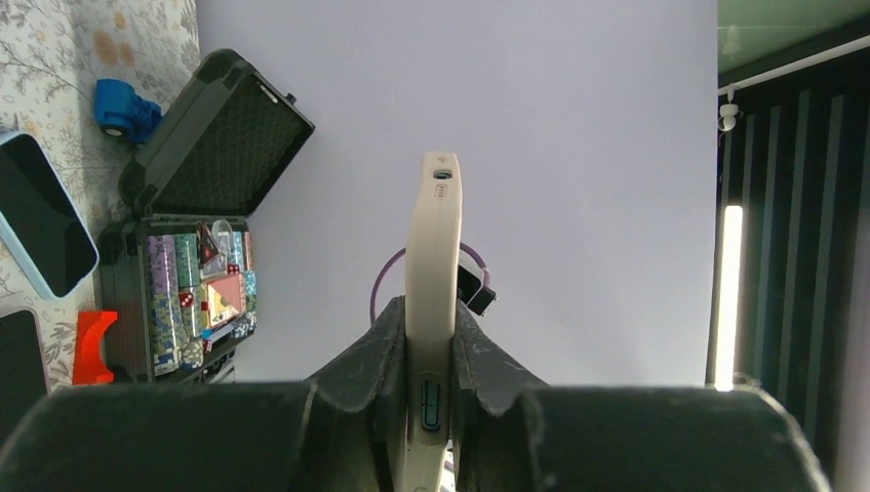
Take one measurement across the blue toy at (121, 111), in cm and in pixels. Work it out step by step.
Physical size ~ 6.1 cm
Endpoints: (107, 134), (135, 90)
Size in pixels = sqrt((135 - 107)**2 + (134 - 90)**2) = 52 px
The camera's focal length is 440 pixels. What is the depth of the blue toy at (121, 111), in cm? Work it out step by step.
Distance = focal length * physical size / size in pixels = 440 * 6.1 / 52 = 51.6 cm
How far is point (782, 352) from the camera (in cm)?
211.6
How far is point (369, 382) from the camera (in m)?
0.077
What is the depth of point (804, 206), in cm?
196.4
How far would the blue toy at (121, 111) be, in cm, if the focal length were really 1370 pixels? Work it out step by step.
Distance = focal length * physical size / size in pixels = 1370 * 6.1 / 52 = 160.7 cm
